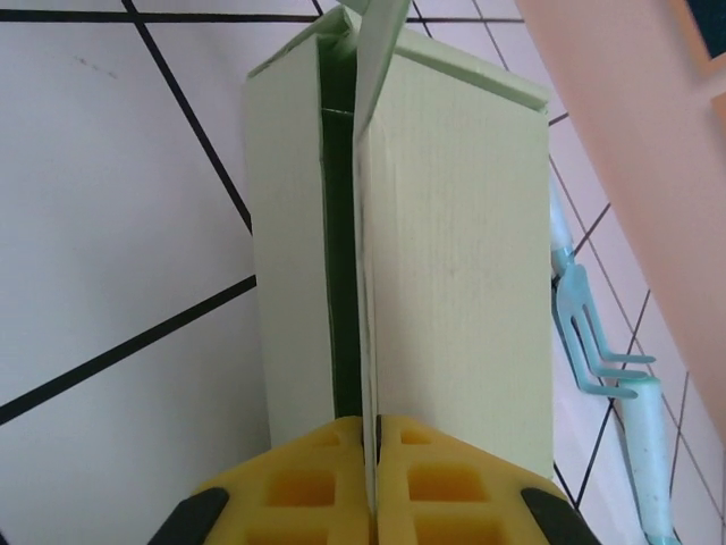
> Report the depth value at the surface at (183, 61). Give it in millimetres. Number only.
162
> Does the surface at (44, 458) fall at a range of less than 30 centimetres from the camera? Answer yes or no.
Yes.
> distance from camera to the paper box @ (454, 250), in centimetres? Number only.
13
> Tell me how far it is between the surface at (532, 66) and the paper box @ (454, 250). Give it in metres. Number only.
0.37
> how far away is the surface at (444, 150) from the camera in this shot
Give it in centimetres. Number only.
12
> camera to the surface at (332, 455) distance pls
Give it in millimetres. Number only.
73
